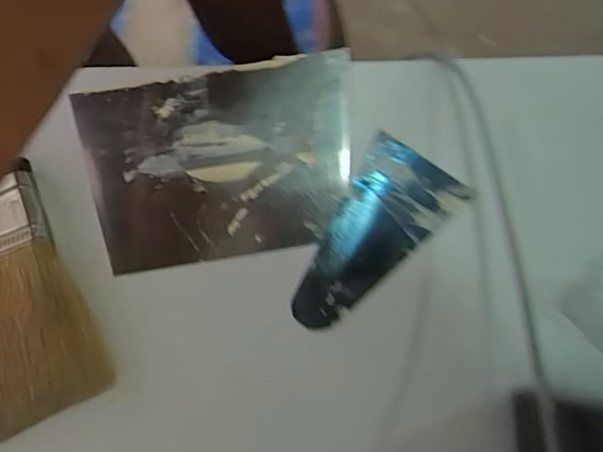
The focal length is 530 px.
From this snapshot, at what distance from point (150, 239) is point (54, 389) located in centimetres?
7.7

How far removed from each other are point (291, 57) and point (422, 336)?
0.155 meters

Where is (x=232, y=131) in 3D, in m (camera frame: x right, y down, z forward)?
(-0.035, -0.048, 0.267)

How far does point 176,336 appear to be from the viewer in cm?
24.5

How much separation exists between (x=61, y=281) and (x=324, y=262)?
0.388 feet

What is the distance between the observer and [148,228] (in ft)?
0.843

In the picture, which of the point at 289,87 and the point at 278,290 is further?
the point at 289,87

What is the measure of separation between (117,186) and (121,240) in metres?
0.028

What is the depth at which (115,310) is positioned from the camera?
0.811 ft

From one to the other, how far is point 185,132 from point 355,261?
0.107 meters

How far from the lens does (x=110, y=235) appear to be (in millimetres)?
256

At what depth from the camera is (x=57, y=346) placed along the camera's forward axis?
22.6 cm

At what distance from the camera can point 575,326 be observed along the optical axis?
0.234m

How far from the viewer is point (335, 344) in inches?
9.28

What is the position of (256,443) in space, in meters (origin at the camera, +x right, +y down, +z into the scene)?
(-0.020, 0.095, 0.232)

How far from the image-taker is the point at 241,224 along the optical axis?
0.829 feet

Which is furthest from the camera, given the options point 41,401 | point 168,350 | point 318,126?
point 318,126

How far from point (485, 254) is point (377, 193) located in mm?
58

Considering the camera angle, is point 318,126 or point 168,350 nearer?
point 168,350

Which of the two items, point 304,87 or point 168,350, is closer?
point 168,350

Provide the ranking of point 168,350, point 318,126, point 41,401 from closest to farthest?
point 41,401 → point 168,350 → point 318,126

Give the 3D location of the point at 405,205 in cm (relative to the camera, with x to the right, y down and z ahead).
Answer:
(5.0, -1.0, 25.3)

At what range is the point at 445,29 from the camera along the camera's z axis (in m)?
0.528
